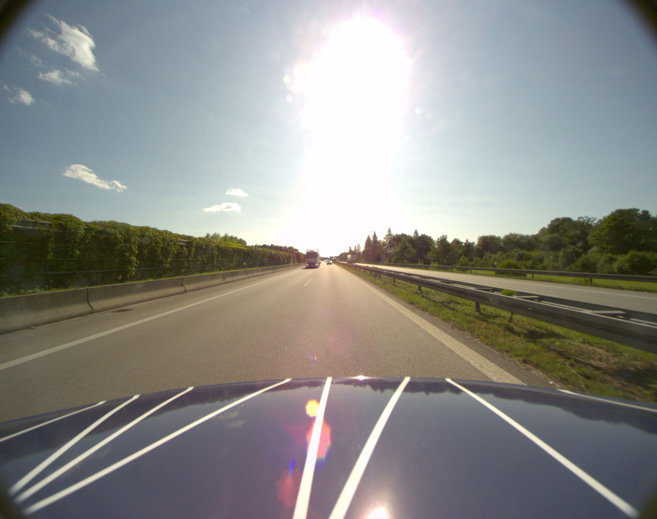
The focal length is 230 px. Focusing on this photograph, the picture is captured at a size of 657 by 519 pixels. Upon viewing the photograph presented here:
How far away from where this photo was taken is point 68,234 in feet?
27.8

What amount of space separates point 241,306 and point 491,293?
11.0 metres

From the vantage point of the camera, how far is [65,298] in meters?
7.07

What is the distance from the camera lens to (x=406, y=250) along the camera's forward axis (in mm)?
56914

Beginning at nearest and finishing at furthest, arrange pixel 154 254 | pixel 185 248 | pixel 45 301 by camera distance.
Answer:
pixel 45 301 → pixel 154 254 → pixel 185 248

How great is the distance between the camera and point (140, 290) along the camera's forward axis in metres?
9.84

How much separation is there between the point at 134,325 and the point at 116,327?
360 mm

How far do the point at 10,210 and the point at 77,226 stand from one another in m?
1.68

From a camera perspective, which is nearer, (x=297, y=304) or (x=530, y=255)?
(x=297, y=304)

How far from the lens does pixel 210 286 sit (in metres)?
15.2

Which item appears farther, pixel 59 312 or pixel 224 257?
pixel 224 257

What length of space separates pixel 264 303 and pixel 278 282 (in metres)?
8.72

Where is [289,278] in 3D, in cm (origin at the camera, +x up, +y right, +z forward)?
(-155, -383, 2196)

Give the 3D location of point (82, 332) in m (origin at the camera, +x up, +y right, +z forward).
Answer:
(-1.82, -6.40, 5.96)

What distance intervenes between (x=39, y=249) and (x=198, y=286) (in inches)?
263

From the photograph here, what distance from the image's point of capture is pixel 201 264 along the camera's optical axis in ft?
57.2

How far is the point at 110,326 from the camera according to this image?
6492mm

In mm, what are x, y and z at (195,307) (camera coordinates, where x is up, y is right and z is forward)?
(-1757, -5195, 8928)

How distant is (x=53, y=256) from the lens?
27.6 feet

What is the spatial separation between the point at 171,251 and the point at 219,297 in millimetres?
5606

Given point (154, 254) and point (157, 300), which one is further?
point (154, 254)

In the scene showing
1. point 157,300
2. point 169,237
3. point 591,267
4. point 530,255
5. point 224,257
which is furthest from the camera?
point 530,255

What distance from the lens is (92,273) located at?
31.6 feet
